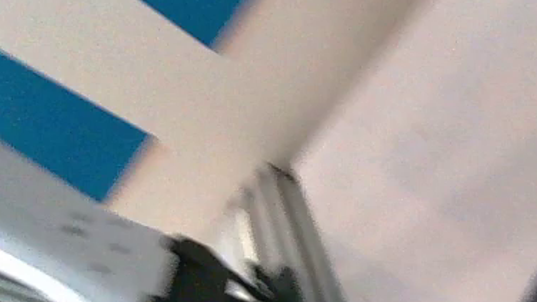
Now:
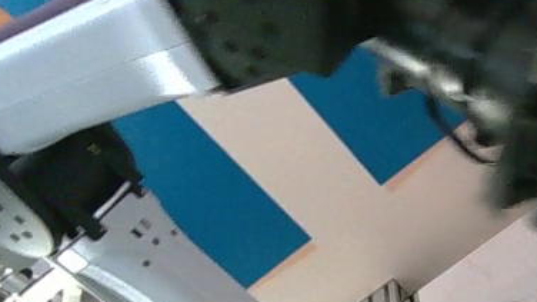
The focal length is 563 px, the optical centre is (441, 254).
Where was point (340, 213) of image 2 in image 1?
[176, 97]
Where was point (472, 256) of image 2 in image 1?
[343, 110]
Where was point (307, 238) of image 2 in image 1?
[147, 137]
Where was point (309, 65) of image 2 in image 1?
moved
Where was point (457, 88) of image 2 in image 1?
out of view
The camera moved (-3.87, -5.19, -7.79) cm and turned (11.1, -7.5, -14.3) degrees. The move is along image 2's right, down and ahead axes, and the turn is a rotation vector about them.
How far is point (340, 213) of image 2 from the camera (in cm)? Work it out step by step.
Match in image 1: (176, 97)
Lens distortion: small
Without the rotation = (176, 97) rotated by (-11.1, 7.5, 14.3) degrees = (299, 167)
Disparity in y = 167 - 213 = -46 px
Pixels from centre = 167 - 254 = -87 px
Depth = (focal length · move down - pixels from centre · move ahead) / disparity = (563 · (-5.19) - (-87) · (-7.79)) / (-46) = (-2921.97 - 677.73) / (-46) = -3599.7 / (-46) = 78.3 cm
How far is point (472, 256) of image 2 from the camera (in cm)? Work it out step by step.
Match in image 1: (343, 110)
Lens distortion: small
Without the rotation = (343, 110) rotated by (-11.1, 7.5, 14.3) degrees = (443, 212)
Disparity in y = 212 - 256 = -44 px
Pixels from centre = 212 - 254 = -42 px
Depth = (focal length · move down - pixels from centre · move ahead) / disparity = (563 · (-5.19) - (-42) · (-7.79)) / (-44) = (-2921.97 - 327.18) / (-44) = -3249.15 / (-44) = 73.8 cm
